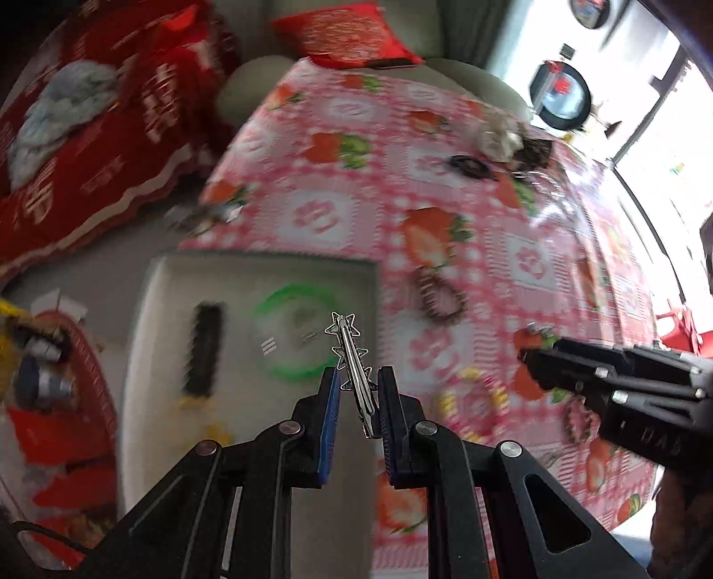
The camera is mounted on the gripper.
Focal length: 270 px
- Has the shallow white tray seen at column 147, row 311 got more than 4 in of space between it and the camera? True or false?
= True
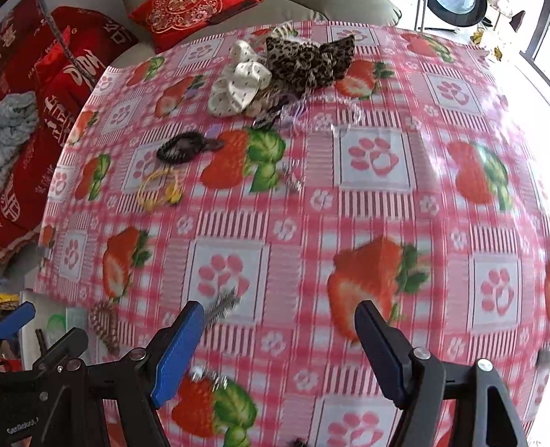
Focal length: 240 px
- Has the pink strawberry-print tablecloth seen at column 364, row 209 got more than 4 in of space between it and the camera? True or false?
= True
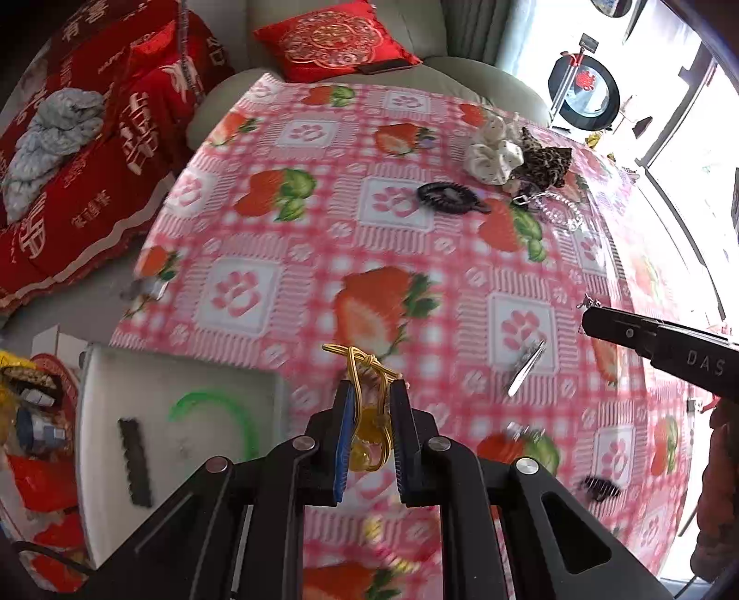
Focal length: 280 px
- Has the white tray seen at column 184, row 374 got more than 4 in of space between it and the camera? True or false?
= True
